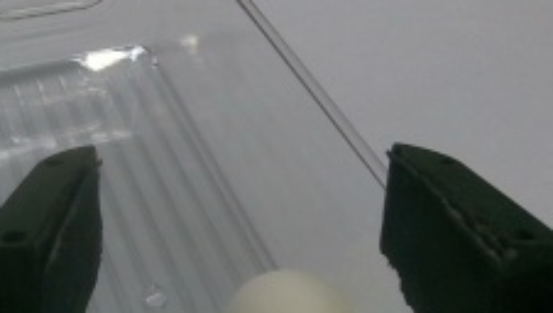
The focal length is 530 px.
[request] How far does pixel x=282, y=277 lie from the point of view of this shot?
[reply] Close to 152 mm.
[request] How much extra distance from the camera does pixel x=456, y=111 have compared with pixel x=236, y=282?
[reply] My estimate is 91 mm.
[request] In three-dimensional space, how far apart are pixel x=236, y=282 and pixel x=456, y=111?
[reply] 154 mm
[request] how far pixel x=13, y=135 from pixel x=314, y=143
[reply] 130 mm or so.
[request] Is the gap between the camera and pixel x=179, y=255 smaller than 350 mm? Return a boolean.
[reply] true
[request] I'd like to know which is nearer the camera: pixel x=314, y=143 or pixel x=13, y=135.
[reply] Should be pixel x=13, y=135.
[request] Checking: how far is pixel x=194, y=28 from my camera right now?
[reply] Looks like 245 mm.
[request] Compute the norm of the vector from pixel x=194, y=28 to pixel x=282, y=277.
[reply] roughly 138 mm
